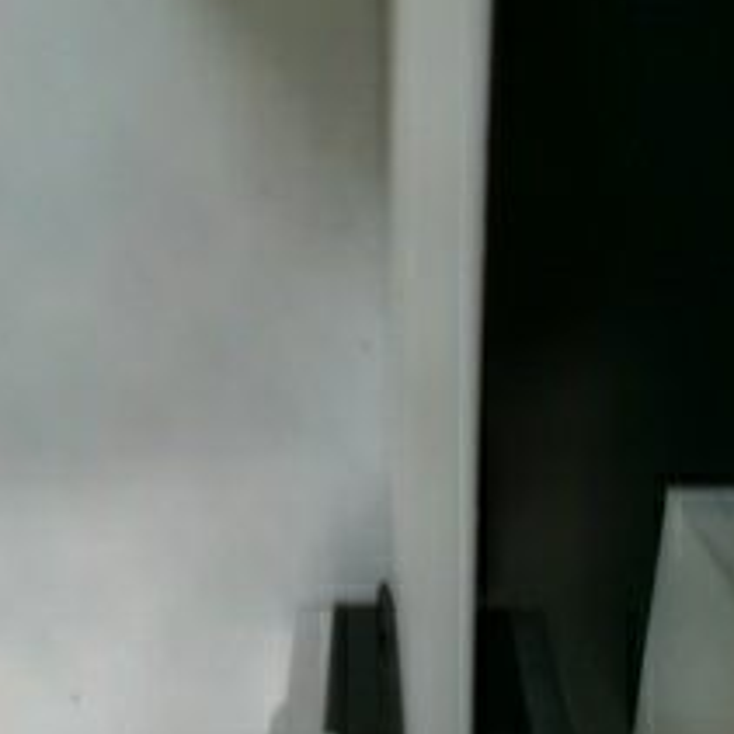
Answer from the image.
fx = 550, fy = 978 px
(1) How far into the scene is the spot at (690, 408), counting from the camera, in cm? Answer in a sentence.
Solution: The spot at (690, 408) sits about 8.8 cm away.
(2) In this picture, how far from the camera is the spot at (725, 8), in cm? Answer in a sentence.
Solution: I'd say 7.6 cm.
(3) How far away from the viewer does the spot at (547, 464) sit, in cm? Tell me briefly.
Solution: Roughly 8.8 cm.
(4) How far away does the spot at (596, 360) sit from the point where this was shot, in cm? Answer in a sentence.
Solution: I'd estimate 8.5 cm.
(5) Depth to the spot at (652, 718), please. Answer in cm. Answer in a sentence.
Solution: The spot at (652, 718) sits about 9.6 cm away.
(6) is the spot at (652, 527) further away than 7 cm from cam
Solution: yep
(7) Distance, the spot at (725, 8) to the spot at (652, 718), in cm? Answer in a sentence.
Solution: They're about 6.6 cm apart.
